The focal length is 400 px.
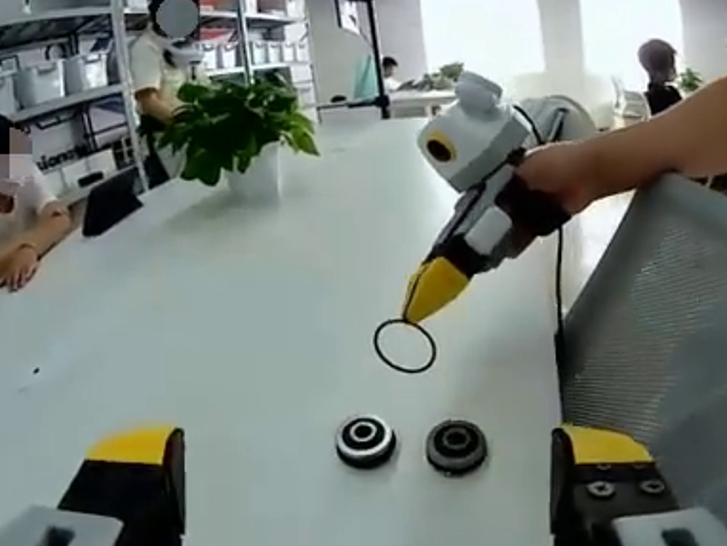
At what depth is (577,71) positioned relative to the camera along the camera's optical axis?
4551 mm

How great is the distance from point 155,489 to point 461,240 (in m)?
0.237

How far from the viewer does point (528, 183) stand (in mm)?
281

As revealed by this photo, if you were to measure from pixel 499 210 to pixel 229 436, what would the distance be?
0.277 meters

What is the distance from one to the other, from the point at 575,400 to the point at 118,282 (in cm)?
67.6

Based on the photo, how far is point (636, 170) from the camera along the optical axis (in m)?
0.270

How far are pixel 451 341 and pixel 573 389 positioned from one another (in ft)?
0.422

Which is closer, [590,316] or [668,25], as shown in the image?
[590,316]

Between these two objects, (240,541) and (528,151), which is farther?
(528,151)

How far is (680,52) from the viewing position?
12.485ft

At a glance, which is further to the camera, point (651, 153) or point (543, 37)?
point (543, 37)

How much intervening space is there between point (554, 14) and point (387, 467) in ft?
20.138

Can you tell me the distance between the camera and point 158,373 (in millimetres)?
383

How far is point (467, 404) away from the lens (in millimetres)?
309

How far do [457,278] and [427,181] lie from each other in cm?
64.6

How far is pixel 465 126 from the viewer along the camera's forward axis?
10.91 inches

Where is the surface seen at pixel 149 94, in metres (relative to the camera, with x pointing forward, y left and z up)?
(1.265, 0.826, 0.665)

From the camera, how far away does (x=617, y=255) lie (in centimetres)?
30.7

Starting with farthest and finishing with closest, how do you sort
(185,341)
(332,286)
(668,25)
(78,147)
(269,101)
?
1. (668,25)
2. (78,147)
3. (269,101)
4. (332,286)
5. (185,341)

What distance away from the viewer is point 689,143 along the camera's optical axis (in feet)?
0.782

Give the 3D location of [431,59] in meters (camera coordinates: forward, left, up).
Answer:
(5.096, -0.944, 3.031)

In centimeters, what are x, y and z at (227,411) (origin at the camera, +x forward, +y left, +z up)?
(33.2, 12.2, -12.5)

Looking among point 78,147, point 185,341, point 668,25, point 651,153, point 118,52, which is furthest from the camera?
point 668,25
